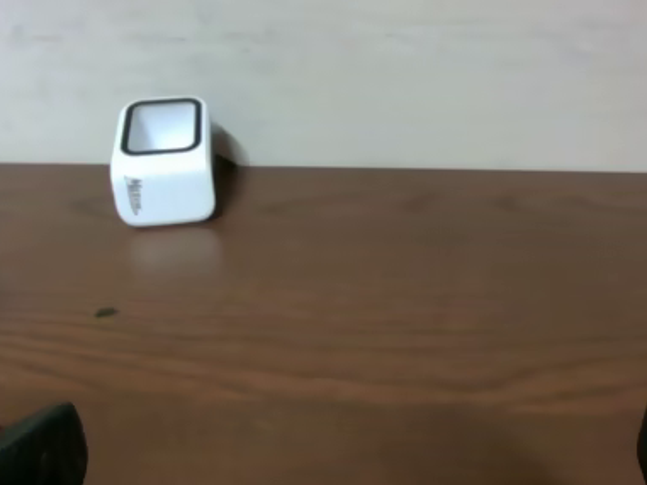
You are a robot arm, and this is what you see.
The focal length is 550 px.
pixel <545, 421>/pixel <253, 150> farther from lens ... pixel <253, 150>
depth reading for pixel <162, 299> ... 42 cm
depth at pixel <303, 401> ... 32 cm
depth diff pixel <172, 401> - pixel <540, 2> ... -17 cm
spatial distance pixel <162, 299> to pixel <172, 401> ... 11 cm
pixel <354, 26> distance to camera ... 54 cm
